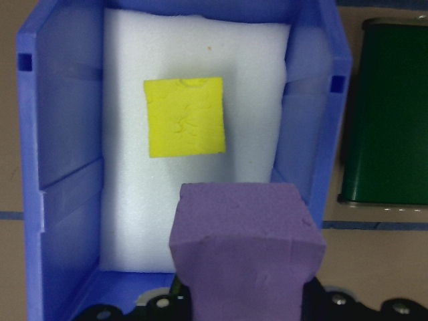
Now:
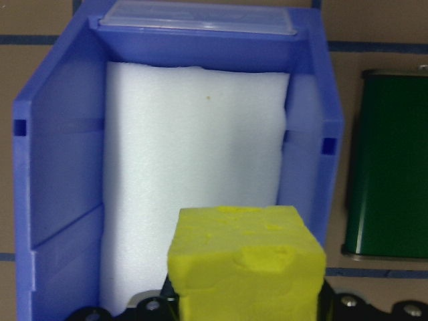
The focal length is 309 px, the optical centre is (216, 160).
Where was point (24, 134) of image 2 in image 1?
[29, 69]
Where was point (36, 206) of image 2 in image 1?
[42, 147]
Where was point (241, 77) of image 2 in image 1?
[242, 27]
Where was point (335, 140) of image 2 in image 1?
[343, 78]
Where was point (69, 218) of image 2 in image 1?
[72, 165]
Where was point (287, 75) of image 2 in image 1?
[289, 26]
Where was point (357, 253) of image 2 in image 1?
[353, 200]
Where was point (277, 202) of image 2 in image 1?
[276, 156]
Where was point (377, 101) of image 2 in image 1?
[377, 50]
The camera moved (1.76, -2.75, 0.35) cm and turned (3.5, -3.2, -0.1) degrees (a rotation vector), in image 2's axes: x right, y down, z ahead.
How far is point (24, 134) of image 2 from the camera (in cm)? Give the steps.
Match in image 1: (29, 69)
Lens distortion: small
Corrected for the turn = (29, 69) rotated by (-3.5, 3.2, 0.1) degrees = (55, 91)
Parallax in y = 91 - 134 = -43 px
Pixels from centre = 91 - 160 = -69 px
Depth = (focal length * move down - pixels from centre * move ahead) / parallax = (309 * (-2.75) - (-69) * 0.35) / (-43) = (-849.75 - (-24.15)) / (-43) = -825.6 / (-43) = 19.2 cm
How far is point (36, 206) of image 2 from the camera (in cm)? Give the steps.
Match in image 1: (42, 147)
Lens distortion: small
Corrected for the turn = (42, 147) rotated by (-3.5, 3.2, 0.1) degrees = (64, 166)
Parallax in y = 166 - 206 = -40 px
Pixels from centre = 166 - 160 = 6 px
Depth = (focal length * move down - pixels from centre * move ahead) / parallax = (309 * (-2.75) - 6 * 0.35) / (-40) = (-849.75 - 2.1) / (-40) = -851.85 / (-40) = 21.3 cm
